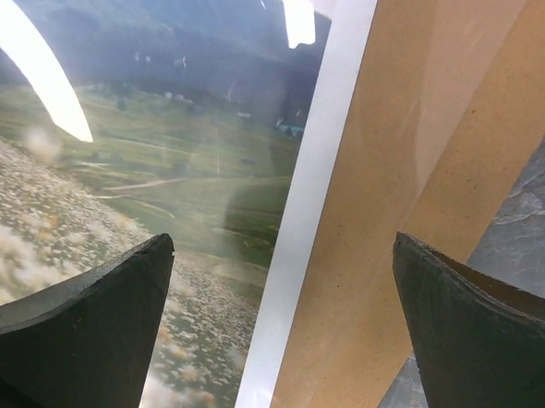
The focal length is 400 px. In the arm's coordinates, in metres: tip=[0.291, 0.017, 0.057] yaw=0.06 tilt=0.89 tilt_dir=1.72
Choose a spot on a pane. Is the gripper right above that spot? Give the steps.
Pane: pixel (187, 51)
Spot straight below the gripper: (288, 234)
Offset right in the picture ≈ -0.046 m
Offset up in the picture ≈ 0.082 m
Picture right, in the arm's axes = (cos(yaw), sin(yaw)) = (cos(0.06), sin(0.06)) = (0.998, 0.060)
Picture up, in the arm's axes = (-sin(yaw), cos(yaw)) = (-0.060, 0.998)
Move = offset right · picture right + offset up · picture up = -0.046 · (0.998, 0.060) + 0.082 · (-0.060, 0.998) = (-0.051, 0.079) m
Goal = tip + move = (0.291, 0.017) + (-0.051, 0.079) = (0.240, 0.096) m
Distance to move = √((-0.051)² + 0.079²) = 0.094 m
Lined up (within 0.02 m)? 0.094 ≥ 0.02, so no
